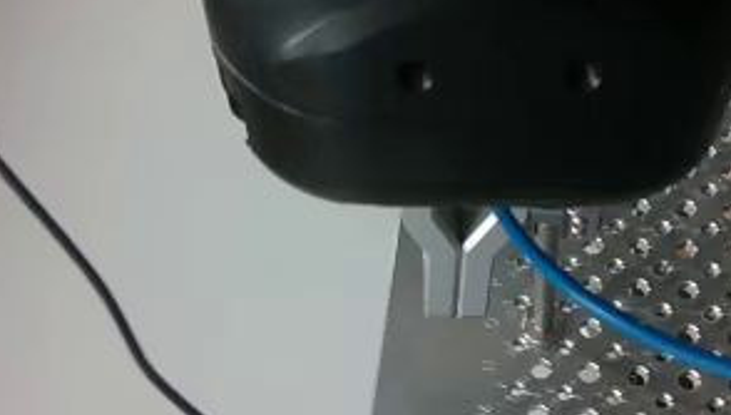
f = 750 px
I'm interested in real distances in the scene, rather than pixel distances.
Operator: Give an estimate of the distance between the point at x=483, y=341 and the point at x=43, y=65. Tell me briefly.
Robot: roughly 31.5 centimetres
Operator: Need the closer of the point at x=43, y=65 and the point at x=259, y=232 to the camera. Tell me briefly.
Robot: The point at x=259, y=232, it seems.
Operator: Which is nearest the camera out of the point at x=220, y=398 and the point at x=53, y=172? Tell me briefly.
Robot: The point at x=220, y=398, it seems.
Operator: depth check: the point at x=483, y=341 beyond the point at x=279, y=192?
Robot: no
